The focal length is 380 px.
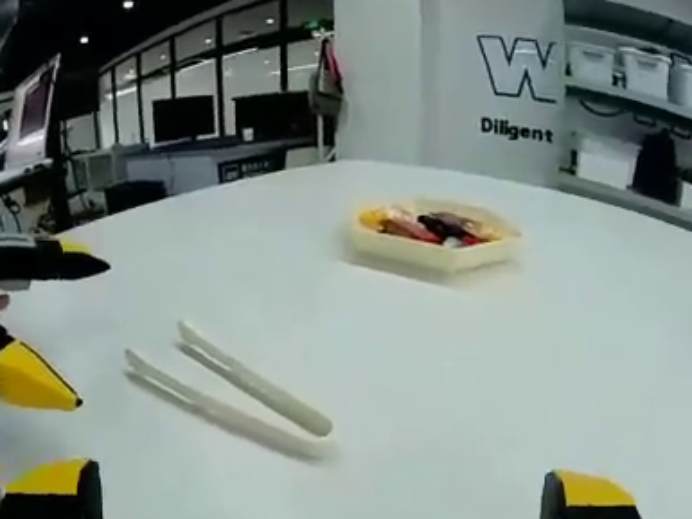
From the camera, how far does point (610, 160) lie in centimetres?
171.5

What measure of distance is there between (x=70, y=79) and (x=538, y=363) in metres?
2.944

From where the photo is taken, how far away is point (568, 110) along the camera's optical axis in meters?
2.128

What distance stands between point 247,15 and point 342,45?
1853mm

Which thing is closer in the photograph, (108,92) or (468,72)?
(468,72)

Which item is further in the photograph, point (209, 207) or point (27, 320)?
point (209, 207)

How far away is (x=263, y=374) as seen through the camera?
22.3 centimetres

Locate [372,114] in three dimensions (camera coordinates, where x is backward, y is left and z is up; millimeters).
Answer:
(-2616, -208, 1060)

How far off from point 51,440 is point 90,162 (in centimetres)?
515.4

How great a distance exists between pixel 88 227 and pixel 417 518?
677mm

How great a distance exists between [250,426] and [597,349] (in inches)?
10.38

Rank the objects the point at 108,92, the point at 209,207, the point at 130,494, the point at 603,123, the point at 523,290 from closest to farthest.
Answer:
the point at 130,494 < the point at 523,290 < the point at 209,207 < the point at 603,123 < the point at 108,92

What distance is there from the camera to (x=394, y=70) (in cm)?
243.2

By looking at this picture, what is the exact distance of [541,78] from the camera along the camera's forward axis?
2164mm

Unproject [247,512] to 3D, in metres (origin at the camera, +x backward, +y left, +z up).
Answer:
(-0.131, 0.040, -0.107)

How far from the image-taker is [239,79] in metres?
3.843

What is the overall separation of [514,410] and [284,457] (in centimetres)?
13.3

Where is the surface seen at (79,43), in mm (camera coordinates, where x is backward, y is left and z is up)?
(-3677, 3539, 3171)

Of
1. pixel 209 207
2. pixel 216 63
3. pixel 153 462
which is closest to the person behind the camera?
pixel 153 462

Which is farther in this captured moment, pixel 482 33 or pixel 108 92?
pixel 108 92

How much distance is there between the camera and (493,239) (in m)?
0.414

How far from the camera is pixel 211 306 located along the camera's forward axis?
305 mm

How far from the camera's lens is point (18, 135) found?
2.091 ft
